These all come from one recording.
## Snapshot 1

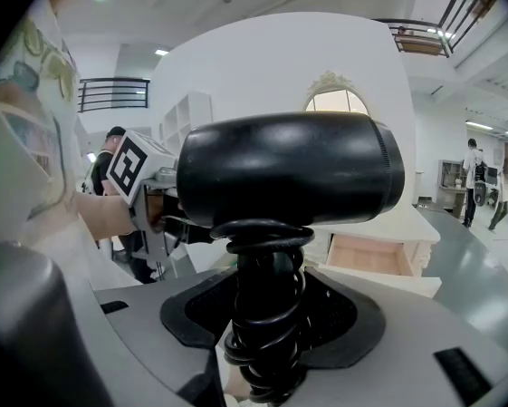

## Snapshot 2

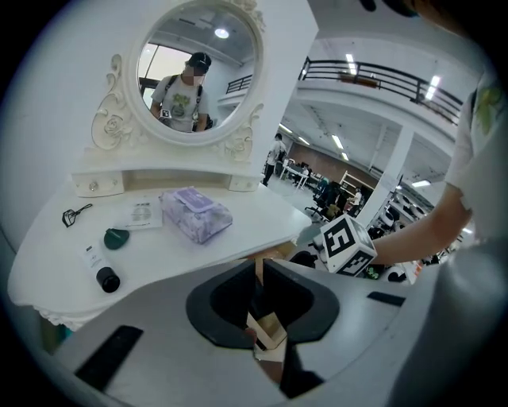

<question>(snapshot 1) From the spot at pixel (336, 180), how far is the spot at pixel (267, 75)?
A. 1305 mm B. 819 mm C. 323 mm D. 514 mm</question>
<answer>A</answer>
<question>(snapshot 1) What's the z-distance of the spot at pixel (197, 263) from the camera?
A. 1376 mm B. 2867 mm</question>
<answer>A</answer>
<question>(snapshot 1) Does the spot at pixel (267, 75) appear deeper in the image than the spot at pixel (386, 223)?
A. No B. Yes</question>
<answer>B</answer>
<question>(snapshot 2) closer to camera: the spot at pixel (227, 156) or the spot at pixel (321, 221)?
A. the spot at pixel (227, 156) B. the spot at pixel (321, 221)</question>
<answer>A</answer>
